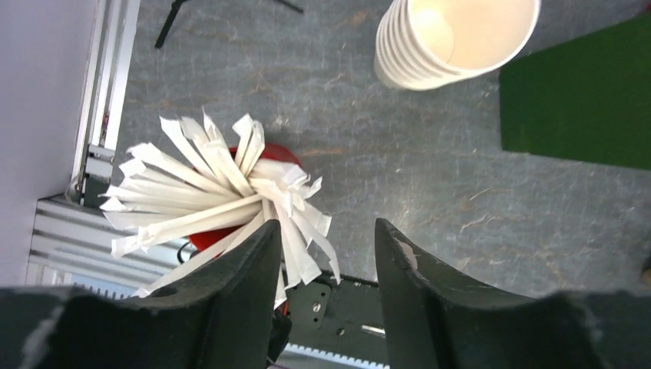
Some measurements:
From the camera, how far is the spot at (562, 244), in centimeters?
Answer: The spot at (562, 244) has a depth from the camera of 46.8 cm.
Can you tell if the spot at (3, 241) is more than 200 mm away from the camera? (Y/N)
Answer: Y
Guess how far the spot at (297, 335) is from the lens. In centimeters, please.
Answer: The range from the camera to the spot at (297, 335) is 47.6 cm.
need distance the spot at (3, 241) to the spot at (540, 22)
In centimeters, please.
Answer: From the spot at (3, 241) to the spot at (540, 22) it is 73.1 cm.
